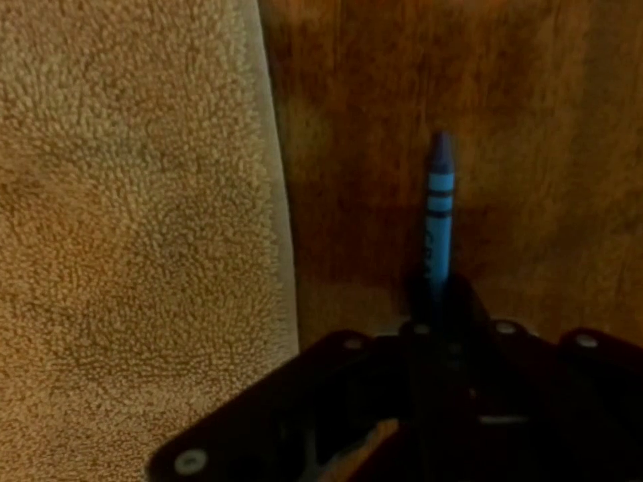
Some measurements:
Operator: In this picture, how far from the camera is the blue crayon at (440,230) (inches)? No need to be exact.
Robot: 6 inches
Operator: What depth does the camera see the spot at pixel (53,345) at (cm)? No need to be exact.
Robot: 18 centimetres
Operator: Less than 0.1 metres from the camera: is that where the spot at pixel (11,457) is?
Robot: no
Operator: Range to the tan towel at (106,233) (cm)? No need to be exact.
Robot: 16 centimetres
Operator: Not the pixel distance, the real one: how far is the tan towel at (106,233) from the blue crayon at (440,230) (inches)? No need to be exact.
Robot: 4 inches
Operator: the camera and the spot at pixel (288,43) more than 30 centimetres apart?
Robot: no
